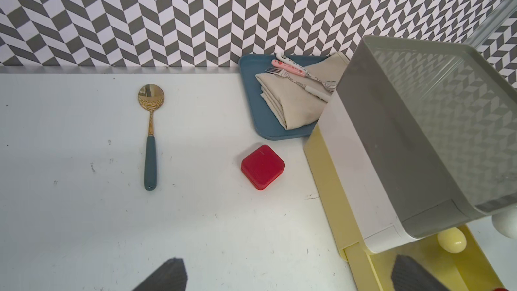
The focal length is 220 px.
To set a sponge in the opposite half of the image from the teal handle at [150, 164], should the robot put it in the left or right half?
Right
In the camera's view, which way, right or left, should the teal handle at [150, 164] be pushed to move it away from the gripper?
Left
